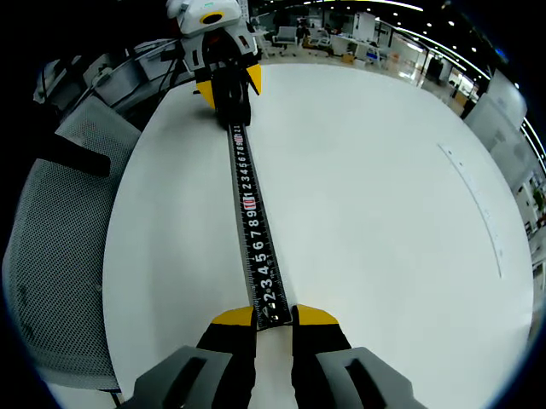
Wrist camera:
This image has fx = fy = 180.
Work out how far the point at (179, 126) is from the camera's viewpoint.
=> 0.247 meters
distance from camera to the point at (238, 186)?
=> 0.168 meters
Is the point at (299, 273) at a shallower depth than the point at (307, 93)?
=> Yes
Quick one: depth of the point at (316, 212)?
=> 0.163 meters
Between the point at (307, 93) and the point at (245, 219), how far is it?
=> 0.276 meters
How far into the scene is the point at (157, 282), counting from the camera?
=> 0.136 meters
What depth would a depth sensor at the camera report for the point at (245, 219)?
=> 0.152 meters
